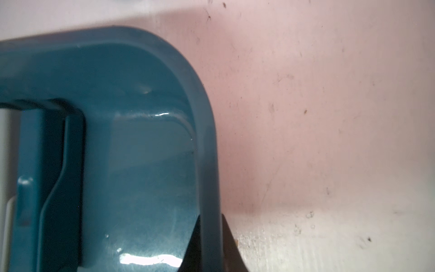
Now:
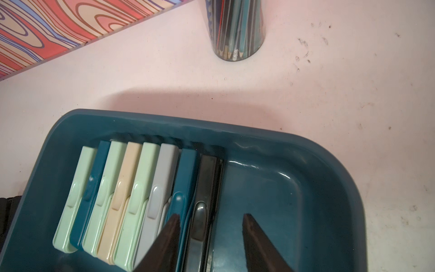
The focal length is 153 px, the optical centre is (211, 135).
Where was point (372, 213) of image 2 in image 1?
[265, 220]
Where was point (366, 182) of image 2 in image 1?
[266, 182]
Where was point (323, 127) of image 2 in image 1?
[229, 108]
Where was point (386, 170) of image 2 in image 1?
[291, 167]
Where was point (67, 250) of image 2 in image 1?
out of view
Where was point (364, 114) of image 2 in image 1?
[279, 91]
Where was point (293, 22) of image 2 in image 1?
out of view
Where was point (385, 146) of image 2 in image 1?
[295, 136]
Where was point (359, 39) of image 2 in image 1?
out of view
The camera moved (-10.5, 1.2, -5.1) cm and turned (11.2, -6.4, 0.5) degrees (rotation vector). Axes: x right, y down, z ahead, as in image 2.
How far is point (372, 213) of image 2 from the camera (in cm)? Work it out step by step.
Match in image 1: (265, 220)
Lens distortion: small, but non-square pixels can throw off triangulation
Depth ~ 15.3 cm
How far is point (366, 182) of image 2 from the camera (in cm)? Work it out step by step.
Match in image 1: (266, 182)
Lens distortion: small
With the camera's turn undone = (266, 182) rotated by (-11.2, 6.4, -0.5) degrees = (293, 220)
Shift in x = 293 - 366 = -73 px
Pixels from centre = 293 - 211 = 82 px
Depth = (focal length * move right - pixels from centre * move ahead) / shift = (153 * (-10.5) - 82 * (-5.1)) / (-73) = (-1606.5 - (-418.2)) / (-73) = -1188.3 / (-73) = 16.3 cm
